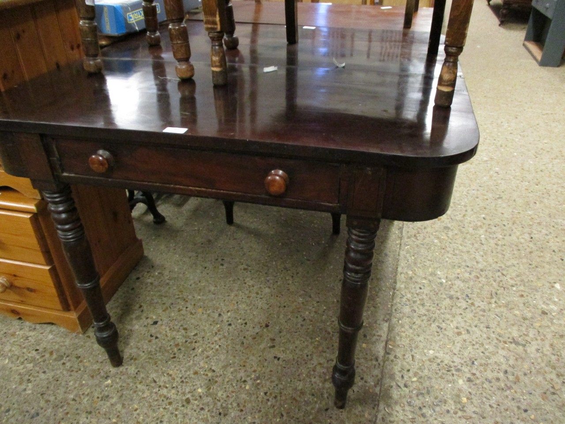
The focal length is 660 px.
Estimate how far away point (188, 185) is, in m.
1.591
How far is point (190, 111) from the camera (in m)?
1.597
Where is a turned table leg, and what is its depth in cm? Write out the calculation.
Position in the image: (352, 305)
Opposite edges: (338, 407), (362, 229)
Size in pixels = √((362 − 338)² + (407 − 229)²) = 180 px
Actual size ≈ 44.7 cm
Depth = focal length × actual size / size in pixels = 660 × 44.7 / 180 = 163.9 cm
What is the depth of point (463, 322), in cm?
216.2
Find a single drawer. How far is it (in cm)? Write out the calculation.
Position in the image: (201, 168)
Opposite edges: (56, 153), (339, 184)
Size in pixels = √((339 − 56)² + (184 − 153)²) = 285 px
Actual size ≈ 66.8 cm
Depth = focal length × actual size / size in pixels = 660 × 66.8 / 285 = 154.7 cm
